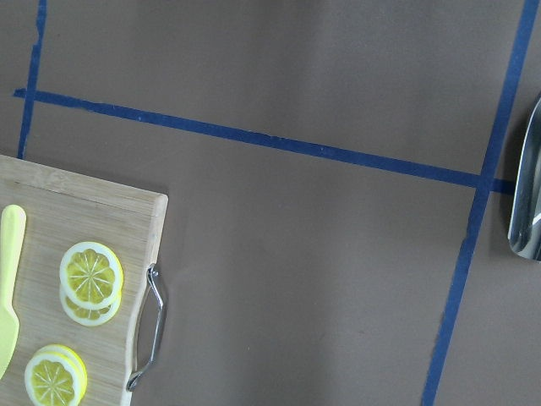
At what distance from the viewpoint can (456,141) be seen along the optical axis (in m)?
0.30

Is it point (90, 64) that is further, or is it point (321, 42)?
point (90, 64)

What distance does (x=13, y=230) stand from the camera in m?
0.35

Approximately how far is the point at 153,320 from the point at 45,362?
103 millimetres

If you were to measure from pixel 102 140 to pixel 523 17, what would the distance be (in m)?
0.35

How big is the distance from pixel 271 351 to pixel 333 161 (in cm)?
17.0

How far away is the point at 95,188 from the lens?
338 millimetres

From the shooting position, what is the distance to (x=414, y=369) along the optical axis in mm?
316

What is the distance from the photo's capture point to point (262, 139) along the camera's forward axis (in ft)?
1.07

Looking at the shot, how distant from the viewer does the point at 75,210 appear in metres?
0.34

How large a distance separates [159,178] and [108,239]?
0.07 m

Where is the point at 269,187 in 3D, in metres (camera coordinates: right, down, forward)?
(-0.002, -0.012, 0.328)

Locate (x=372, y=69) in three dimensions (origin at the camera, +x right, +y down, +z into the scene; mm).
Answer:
(79, -103, 306)

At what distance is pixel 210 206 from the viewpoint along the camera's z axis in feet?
1.11

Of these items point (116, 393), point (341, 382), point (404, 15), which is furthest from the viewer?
point (116, 393)

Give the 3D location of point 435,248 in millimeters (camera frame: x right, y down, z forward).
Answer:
(129, 37, 307)

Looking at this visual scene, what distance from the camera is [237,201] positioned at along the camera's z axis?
333mm

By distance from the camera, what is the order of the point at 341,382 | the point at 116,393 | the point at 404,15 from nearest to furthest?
the point at 404,15 < the point at 341,382 < the point at 116,393

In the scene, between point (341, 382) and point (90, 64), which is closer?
point (341, 382)

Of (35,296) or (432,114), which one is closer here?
(432,114)

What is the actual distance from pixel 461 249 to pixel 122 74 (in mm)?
318

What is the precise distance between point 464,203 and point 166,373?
0.29 meters

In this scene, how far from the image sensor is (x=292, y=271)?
0.33m
